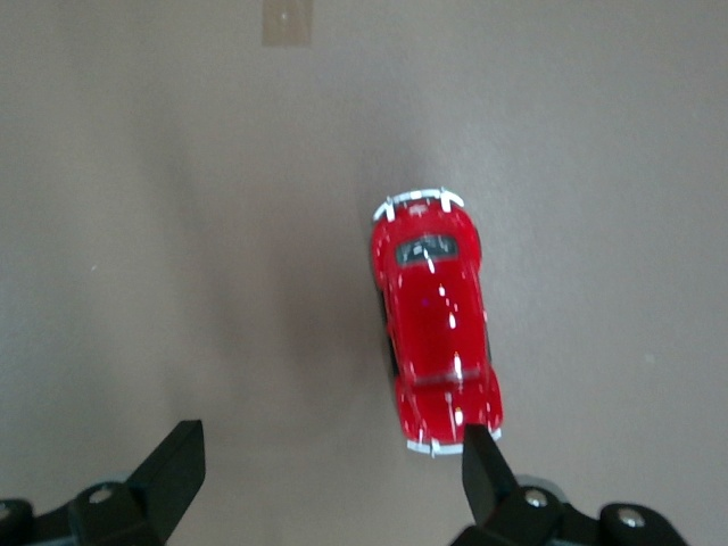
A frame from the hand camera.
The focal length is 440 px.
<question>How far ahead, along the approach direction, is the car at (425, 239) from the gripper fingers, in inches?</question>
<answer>about 0.8 inches</answer>
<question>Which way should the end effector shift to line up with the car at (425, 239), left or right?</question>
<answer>right</answer>
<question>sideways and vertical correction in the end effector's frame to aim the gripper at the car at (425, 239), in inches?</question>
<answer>1.4 inches to the right, 2.8 inches up</answer>
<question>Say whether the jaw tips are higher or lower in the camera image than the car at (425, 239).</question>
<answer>lower</answer>
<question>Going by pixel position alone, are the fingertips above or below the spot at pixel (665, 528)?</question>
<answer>above</answer>
